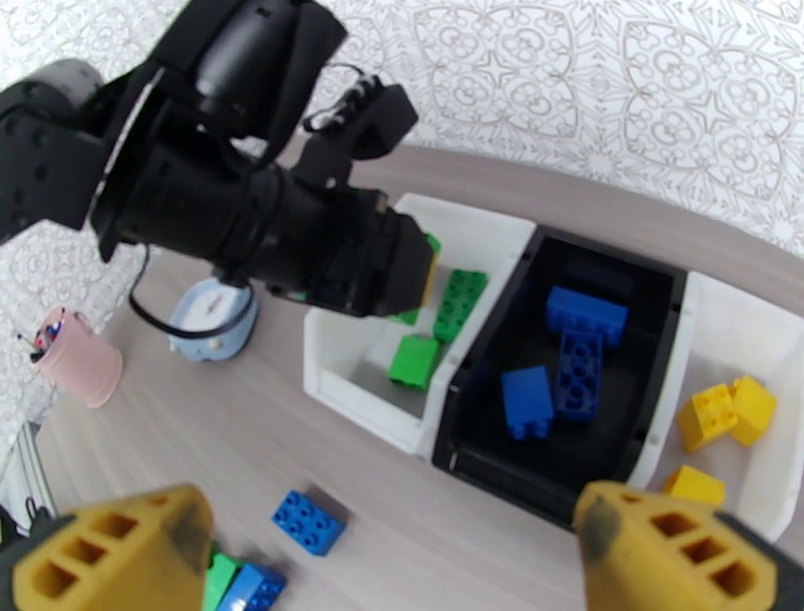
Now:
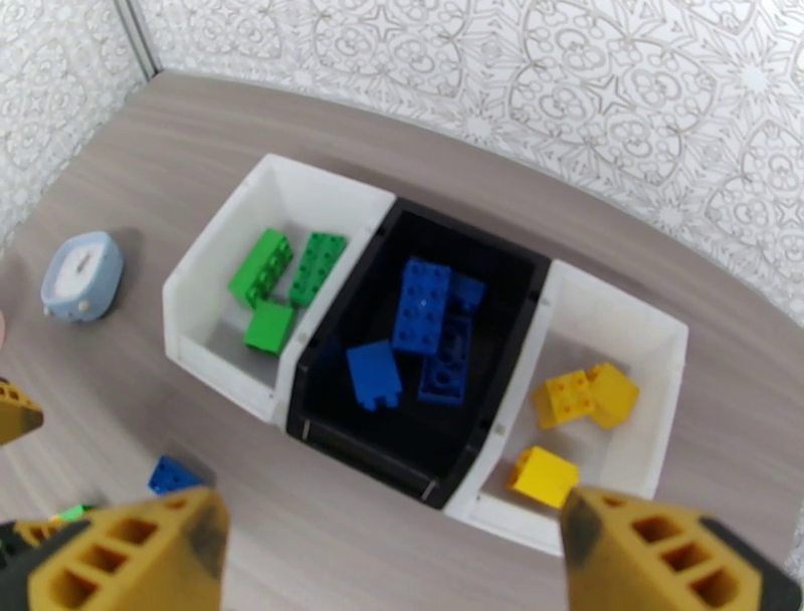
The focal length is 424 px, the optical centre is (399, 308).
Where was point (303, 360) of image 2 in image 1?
[454, 381]
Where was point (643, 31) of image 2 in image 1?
[725, 40]
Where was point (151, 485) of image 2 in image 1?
[275, 519]
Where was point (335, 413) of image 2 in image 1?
[483, 445]
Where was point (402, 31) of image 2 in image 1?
[515, 75]
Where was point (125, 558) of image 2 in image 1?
on the gripper
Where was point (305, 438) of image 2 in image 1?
[451, 469]
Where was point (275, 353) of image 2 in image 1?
[422, 385]
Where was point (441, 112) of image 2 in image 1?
[564, 153]
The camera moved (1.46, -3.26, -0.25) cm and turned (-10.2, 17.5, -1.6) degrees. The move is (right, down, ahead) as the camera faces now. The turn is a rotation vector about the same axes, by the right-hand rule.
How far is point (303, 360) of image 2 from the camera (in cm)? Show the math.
Same point in image 1: (454, 381)
Lens distortion: small
Corrected for the turn = (454, 381) rotated by (10.2, -17.5, 1.6) degrees = (322, 304)
Shift in y = 304 - 360 = -56 px
Pixels from centre = 304 - 308 = -4 px
Depth = (focal length * move down - pixels from centre * move ahead) / shift = (424 * (-3.26) - (-4) * (-0.25)) / (-56) = (-1382.24 - 1) / (-56) = -1383.24 / (-56) = 24.7 cm
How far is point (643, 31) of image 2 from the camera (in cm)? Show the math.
Same point in image 1: (725, 40)
Lens distortion: too large to triangulate
Depth by eye ~ 24.2 cm
